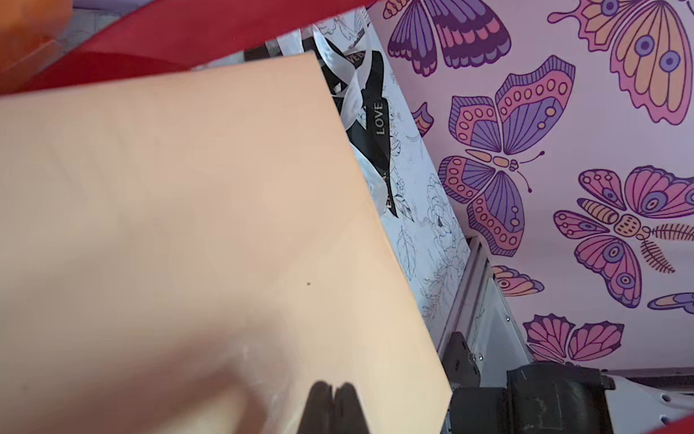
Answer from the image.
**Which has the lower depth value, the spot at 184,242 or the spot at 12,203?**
spot at 12,203

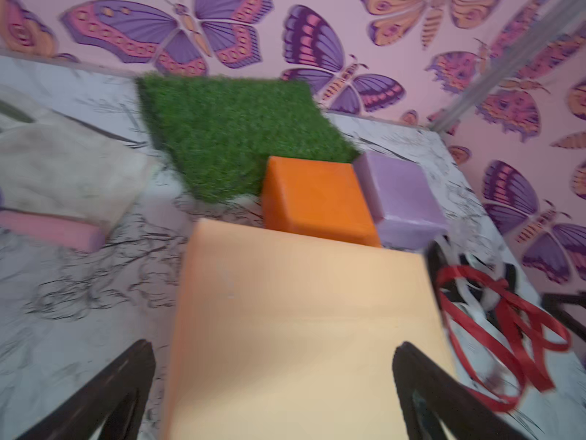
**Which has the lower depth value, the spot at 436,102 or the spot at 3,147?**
spot at 3,147

